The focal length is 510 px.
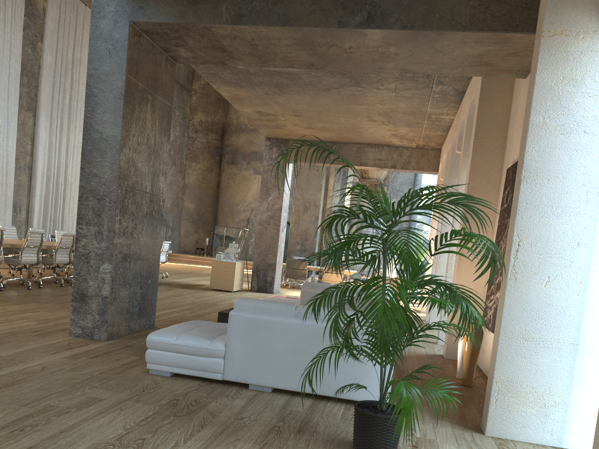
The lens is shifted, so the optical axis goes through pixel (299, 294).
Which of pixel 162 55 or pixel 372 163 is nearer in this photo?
pixel 162 55

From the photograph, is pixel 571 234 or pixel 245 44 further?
pixel 245 44

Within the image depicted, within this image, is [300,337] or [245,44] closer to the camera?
[300,337]

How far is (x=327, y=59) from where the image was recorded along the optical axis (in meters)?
5.61

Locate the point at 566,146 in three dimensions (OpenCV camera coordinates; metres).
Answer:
(1.78, -0.99, 3.44)

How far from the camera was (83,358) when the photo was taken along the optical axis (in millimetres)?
4628

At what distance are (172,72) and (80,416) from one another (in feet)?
14.9

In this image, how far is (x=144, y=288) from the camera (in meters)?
6.14

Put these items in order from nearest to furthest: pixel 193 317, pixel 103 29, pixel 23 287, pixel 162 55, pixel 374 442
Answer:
pixel 374 442, pixel 103 29, pixel 162 55, pixel 193 317, pixel 23 287

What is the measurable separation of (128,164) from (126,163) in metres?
0.05

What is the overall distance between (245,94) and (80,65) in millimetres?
11423

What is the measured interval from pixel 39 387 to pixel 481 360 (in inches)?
186

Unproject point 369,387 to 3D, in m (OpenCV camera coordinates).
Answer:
(0.55, 0.73, 4.00)

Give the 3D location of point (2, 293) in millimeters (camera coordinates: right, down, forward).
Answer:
(-4699, -12, 8121)

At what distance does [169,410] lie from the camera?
11.4 ft

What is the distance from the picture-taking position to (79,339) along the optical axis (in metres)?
5.38

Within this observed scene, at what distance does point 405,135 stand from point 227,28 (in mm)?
6704

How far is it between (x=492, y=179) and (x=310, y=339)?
11.9 ft

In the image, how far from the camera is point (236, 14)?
4.96 metres

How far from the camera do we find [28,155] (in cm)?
1593

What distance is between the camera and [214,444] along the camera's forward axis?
2.97 m

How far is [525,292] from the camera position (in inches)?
140

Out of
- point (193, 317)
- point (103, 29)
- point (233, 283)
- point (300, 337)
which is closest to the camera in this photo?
point (300, 337)
